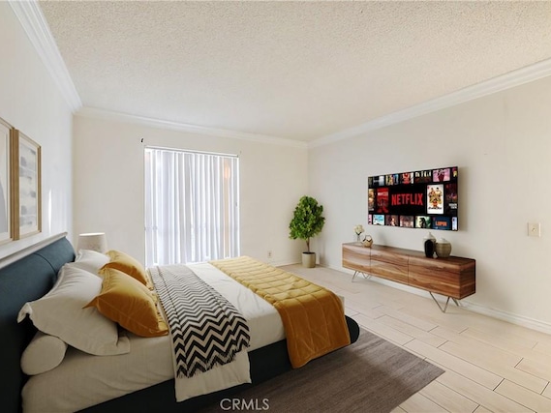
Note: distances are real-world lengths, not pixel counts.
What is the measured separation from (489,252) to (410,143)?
1.72 meters

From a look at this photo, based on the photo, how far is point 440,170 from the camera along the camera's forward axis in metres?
3.27

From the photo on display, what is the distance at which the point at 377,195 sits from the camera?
4.05m

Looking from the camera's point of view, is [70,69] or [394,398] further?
[70,69]

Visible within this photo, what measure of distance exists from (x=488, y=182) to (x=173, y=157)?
437cm

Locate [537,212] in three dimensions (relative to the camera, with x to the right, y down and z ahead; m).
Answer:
(2.70, 0.06, 2.59)

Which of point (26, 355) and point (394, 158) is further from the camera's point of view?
point (394, 158)

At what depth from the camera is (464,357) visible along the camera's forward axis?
2134 millimetres

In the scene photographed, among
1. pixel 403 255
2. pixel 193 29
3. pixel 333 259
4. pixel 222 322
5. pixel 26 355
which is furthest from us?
pixel 333 259

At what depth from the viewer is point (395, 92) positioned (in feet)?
10.1

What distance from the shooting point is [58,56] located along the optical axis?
2210 mm

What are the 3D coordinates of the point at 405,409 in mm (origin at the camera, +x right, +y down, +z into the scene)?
(825, 1293, 1598)

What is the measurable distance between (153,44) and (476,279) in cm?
418

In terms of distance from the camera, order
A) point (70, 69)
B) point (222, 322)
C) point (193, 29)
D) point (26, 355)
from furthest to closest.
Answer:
point (70, 69) > point (193, 29) > point (222, 322) > point (26, 355)

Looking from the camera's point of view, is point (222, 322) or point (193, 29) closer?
point (222, 322)

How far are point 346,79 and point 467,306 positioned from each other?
10.0 ft

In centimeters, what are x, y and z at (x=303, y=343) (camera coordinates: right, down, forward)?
(21, 101, 185)

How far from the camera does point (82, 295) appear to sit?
4.60 ft

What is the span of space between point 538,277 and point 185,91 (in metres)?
4.32

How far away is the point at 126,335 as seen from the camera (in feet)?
4.85

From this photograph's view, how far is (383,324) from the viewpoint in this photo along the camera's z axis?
107 inches

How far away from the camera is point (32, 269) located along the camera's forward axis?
1.49m

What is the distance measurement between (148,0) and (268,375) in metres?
2.63
